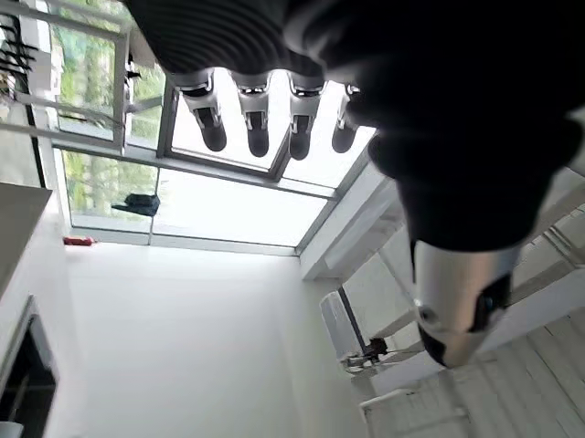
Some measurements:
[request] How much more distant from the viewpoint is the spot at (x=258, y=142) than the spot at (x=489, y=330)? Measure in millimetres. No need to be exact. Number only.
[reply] 119
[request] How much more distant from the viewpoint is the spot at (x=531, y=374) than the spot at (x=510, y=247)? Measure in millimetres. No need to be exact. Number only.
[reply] 2219
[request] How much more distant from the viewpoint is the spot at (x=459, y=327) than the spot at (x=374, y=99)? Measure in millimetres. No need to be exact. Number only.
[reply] 23
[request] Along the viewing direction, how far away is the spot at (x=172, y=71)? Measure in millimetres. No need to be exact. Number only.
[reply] 135
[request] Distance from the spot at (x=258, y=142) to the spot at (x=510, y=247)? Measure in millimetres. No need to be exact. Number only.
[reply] 184
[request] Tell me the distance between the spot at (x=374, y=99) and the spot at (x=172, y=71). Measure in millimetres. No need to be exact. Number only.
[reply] 116
